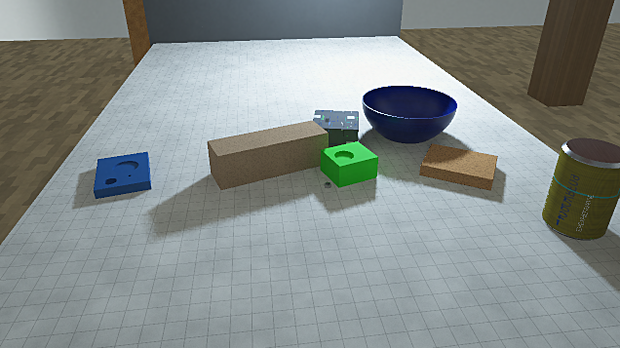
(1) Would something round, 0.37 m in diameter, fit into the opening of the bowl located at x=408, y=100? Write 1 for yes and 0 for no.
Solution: 0
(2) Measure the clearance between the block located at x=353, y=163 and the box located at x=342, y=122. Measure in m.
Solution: 0.04 m.
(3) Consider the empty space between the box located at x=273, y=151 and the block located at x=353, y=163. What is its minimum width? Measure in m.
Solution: 0.01 m.
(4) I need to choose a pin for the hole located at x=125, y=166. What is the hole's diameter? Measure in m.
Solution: 0.04 m.
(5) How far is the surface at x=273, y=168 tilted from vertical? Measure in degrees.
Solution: 0°.
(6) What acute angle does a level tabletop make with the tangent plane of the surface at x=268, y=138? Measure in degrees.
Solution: 0°.
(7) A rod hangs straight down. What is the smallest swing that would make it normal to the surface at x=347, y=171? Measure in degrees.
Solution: 90°.
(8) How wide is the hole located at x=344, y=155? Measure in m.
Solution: 0.03 m.
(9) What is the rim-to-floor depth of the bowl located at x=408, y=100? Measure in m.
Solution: 0.06 m.
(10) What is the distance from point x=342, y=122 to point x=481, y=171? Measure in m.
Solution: 0.24 m.
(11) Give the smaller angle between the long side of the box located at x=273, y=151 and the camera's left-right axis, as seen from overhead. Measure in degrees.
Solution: 26°.
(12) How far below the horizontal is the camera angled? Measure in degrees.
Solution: 30°.
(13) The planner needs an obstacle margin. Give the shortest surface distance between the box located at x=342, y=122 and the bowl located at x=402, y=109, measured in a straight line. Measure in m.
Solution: 0.01 m.
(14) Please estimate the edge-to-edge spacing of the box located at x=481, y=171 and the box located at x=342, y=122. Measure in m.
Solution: 0.12 m.
